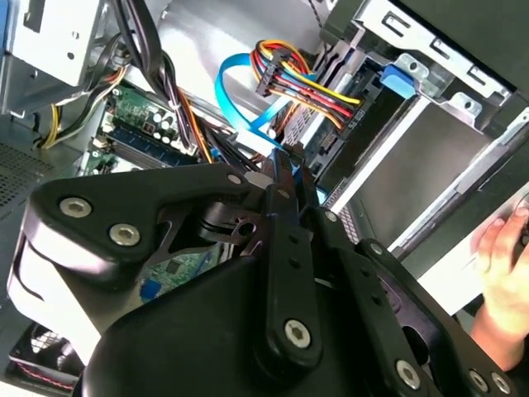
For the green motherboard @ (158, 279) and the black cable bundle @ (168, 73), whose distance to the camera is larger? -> green motherboard
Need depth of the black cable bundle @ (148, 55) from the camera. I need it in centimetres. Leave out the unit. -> 19.4
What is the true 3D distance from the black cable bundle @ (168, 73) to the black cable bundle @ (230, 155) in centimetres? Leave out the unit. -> 7.8
